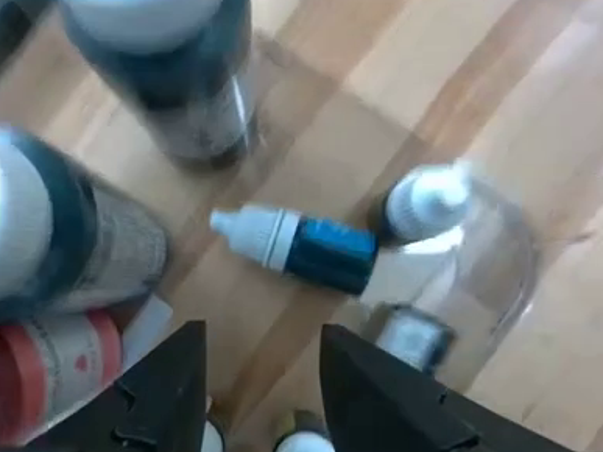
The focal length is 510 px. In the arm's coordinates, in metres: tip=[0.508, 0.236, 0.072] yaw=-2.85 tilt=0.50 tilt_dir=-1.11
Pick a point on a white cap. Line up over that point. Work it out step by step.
White cap: pixel (141, 13)
Going straight down, the gripper lands at: (274, 345)
Offset right in the image ≈ -0.019 m
Offset up in the image ≈ 0.049 m
Image right, in the arm's axes = (cos(yaw), sin(yaw)) = (cos(-2.85), sin(-2.85)) = (-0.958, -0.287)
Image up, in the arm's axes = (-sin(yaw), cos(yaw)) = (0.287, -0.958)
Move = offset right × image right + offset up × image up = -0.019 × (-0.958, -0.287) + 0.049 × (0.287, -0.958) = (0.032, -0.041) m
Target = tip + move = (0.508, 0.236) + (0.032, -0.041) = (0.540, 0.195) m
Distance to move = √(0.032² + (-0.041)²) = 0.052 m
Already lined up (within 0.02 m)? 0.052 ≥ 0.02, so no
